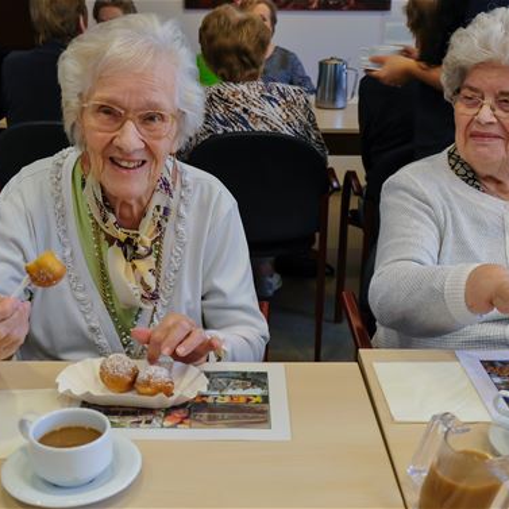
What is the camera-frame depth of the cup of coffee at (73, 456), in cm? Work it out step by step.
Edge pixels: (24, 446), (113, 446)
Real span parallel to the image plane ≈ 11.8 cm
Apparent span = 113 − 24 = 89 px
Focal length ≈ 720 px
Depth = focal length × real span / apparent span = 720 × 11.8 / 89 = 95.5 cm
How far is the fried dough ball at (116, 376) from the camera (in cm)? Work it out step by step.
Edge pixels: (118, 353), (118, 393)
Real span parallel to the image plane ≈ 6.6 cm
Apparent span = 393 − 353 = 40 px
Depth = focal length × real span / apparent span = 720 × 6.6 / 40 = 118.8 cm
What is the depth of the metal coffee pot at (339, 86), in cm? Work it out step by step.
Edge pixels: (336, 56), (336, 109)
Real span parallel to the image plane ≈ 25.9 cm
Apparent span = 109 − 56 = 53 px
Depth = focal length × real span / apparent span = 720 × 25.9 / 53 = 351.8 cm
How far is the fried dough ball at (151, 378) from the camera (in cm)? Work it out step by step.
Edge pixels: (134, 384), (174, 384)
Real span parallel to the image plane ≈ 6.6 cm
Apparent span = 174 − 134 = 40 px
Depth = focal length × real span / apparent span = 720 × 6.6 / 40 = 118.8 cm
